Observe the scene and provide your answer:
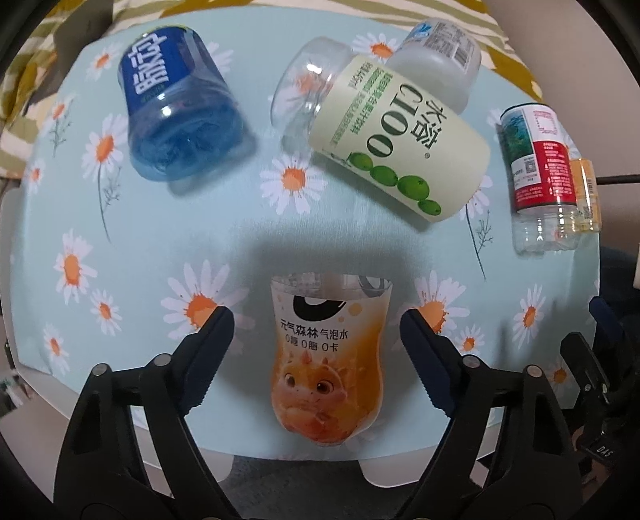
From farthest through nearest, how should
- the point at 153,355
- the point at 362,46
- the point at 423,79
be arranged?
the point at 362,46 → the point at 153,355 → the point at 423,79

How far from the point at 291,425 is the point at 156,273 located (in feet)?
0.40

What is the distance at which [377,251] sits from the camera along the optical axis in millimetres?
153

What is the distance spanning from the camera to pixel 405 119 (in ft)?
0.30

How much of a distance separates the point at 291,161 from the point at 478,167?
0.354 feet

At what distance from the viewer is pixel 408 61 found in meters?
0.11

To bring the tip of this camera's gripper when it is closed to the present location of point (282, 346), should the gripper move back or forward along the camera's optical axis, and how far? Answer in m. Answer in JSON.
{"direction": "back", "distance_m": 0.029}

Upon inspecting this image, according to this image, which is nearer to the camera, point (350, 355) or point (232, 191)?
point (350, 355)

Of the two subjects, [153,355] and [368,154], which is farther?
[153,355]

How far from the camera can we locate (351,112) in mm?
95

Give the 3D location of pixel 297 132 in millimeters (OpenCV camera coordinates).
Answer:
(-11, -58, 118)

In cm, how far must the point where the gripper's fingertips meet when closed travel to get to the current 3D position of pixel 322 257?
3.3

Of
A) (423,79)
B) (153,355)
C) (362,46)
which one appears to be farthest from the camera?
(362,46)

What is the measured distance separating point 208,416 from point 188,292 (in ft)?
0.32

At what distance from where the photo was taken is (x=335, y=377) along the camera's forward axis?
0.09 meters

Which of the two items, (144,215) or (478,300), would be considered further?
(478,300)

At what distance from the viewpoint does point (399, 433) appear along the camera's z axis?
5.98 inches

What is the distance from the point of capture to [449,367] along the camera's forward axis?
67 mm

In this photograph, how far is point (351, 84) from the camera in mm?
89

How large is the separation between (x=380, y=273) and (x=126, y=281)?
175mm

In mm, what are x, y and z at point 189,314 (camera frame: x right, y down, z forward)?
(-83, 44, 138)

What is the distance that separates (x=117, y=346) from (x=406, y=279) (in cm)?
22.0

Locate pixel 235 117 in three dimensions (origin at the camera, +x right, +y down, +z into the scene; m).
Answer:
(-0.043, -0.066, 0.110)

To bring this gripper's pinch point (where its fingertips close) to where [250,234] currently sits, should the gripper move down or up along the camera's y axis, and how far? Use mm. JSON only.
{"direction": "up", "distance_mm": 41}

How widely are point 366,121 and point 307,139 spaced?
0.04m

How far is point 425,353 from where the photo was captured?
0.08 metres

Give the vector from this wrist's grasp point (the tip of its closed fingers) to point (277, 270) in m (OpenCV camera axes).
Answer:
(-0.024, -0.019, 0.015)
